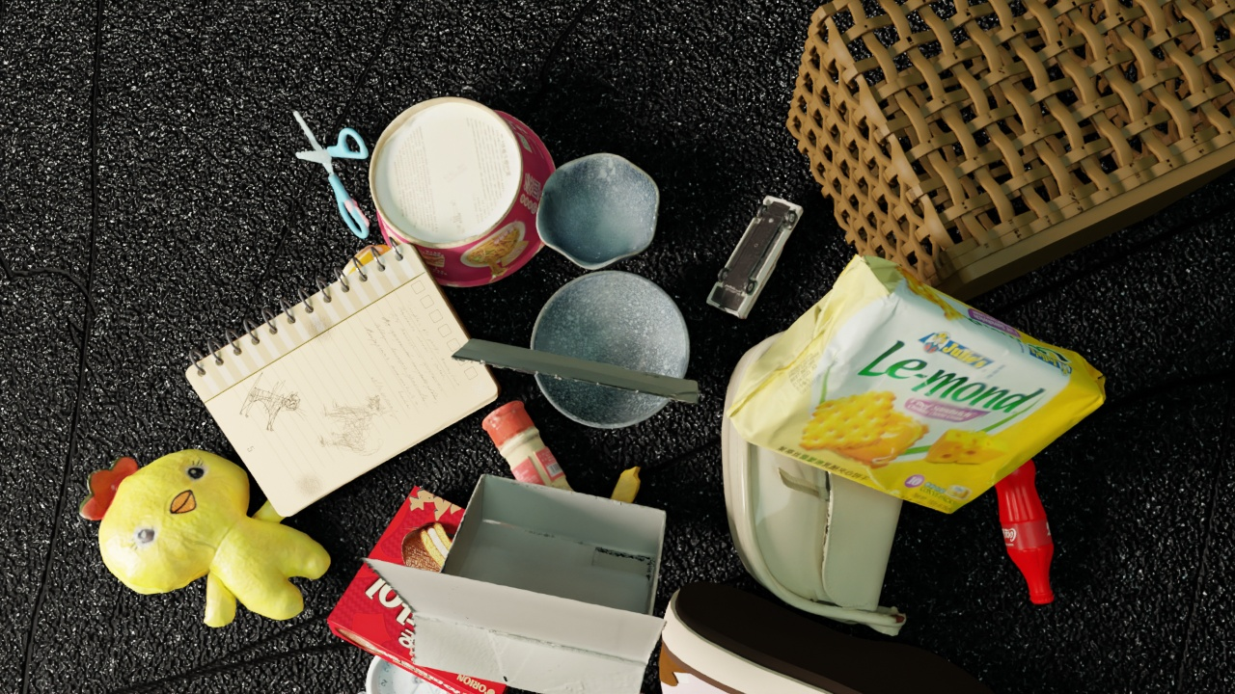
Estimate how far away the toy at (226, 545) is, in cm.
78.1
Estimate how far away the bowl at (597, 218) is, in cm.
79.7
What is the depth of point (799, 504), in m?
0.654
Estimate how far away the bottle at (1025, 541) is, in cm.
73.6
